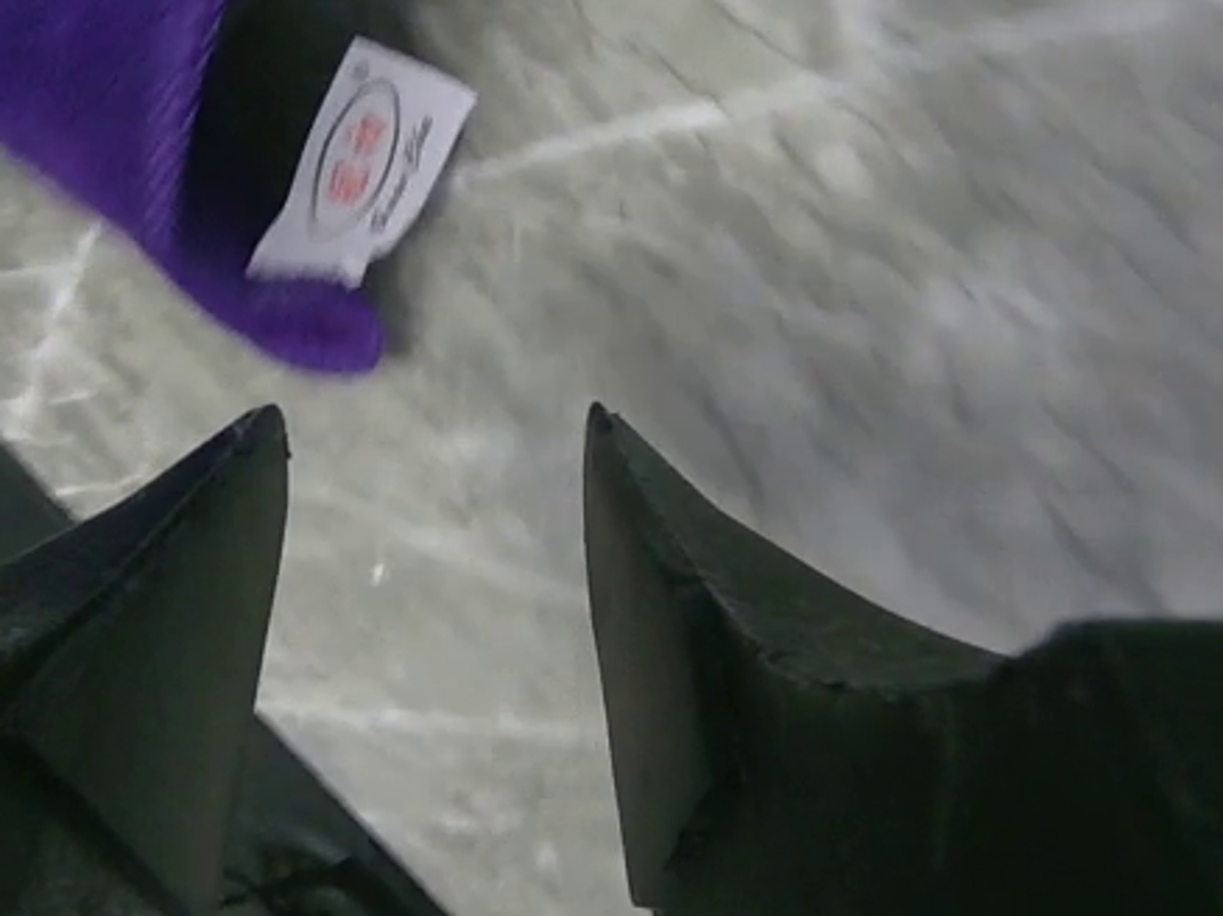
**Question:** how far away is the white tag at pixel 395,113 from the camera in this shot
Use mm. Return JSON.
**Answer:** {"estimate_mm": 170}

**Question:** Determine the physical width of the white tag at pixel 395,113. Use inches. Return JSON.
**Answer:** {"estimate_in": 0.8}

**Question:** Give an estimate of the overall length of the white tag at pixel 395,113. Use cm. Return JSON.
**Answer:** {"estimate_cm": 3.7}

